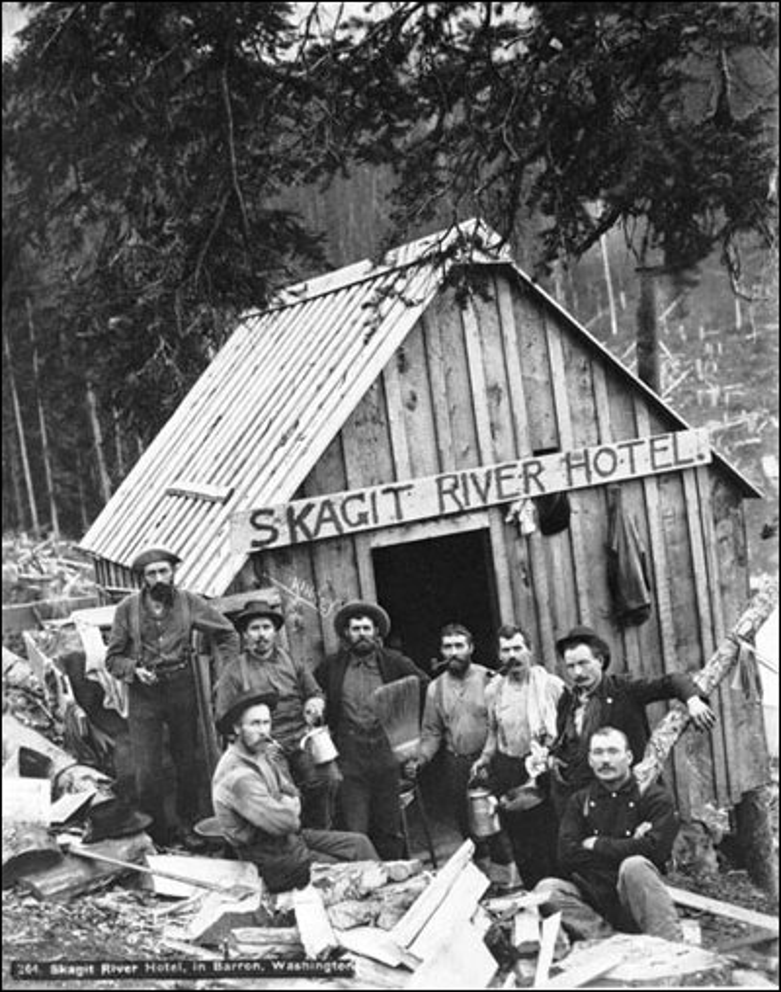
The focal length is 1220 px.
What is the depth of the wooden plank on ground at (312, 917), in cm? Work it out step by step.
Opposite edges: (298, 890), (324, 958)
Actual size ≈ 33.9 cm
Size in pixels = √((324 - 298)² + (958 - 890)²) = 73 px
Distance = focal length · actual size / size in pixels = 1220 · 33.9 / 73 = 566.5 cm
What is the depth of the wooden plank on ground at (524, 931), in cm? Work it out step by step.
Opposite edges: (526, 909), (525, 954)
Actual size ≈ 21.3 cm
Size in pixels = √((526 - 525)² + (954 - 909)²) = 45 px
Distance = focal length · actual size / size in pixels = 1220 · 21.3 / 45 = 577.5 cm
